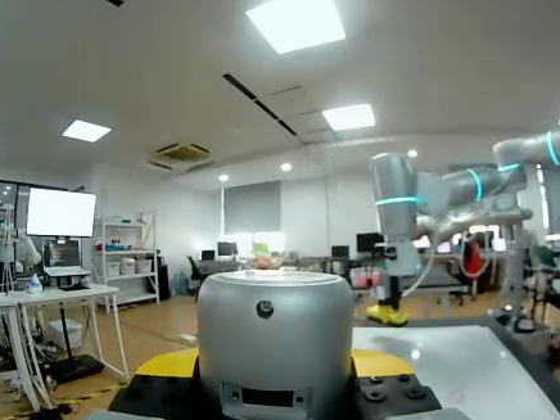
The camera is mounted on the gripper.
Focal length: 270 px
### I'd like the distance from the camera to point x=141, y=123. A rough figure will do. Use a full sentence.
The distance from the camera to point x=141, y=123 is 3.1 m.

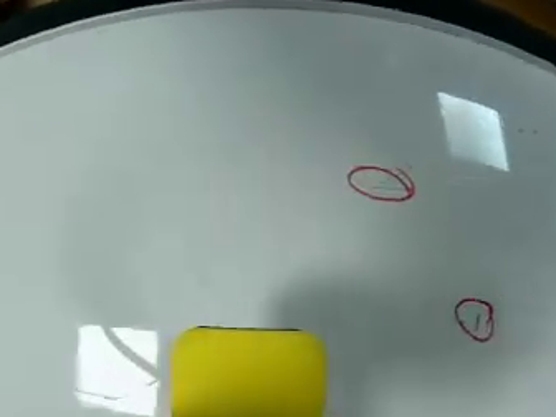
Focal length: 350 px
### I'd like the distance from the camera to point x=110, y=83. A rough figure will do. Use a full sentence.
The distance from the camera to point x=110, y=83 is 0.2 m.

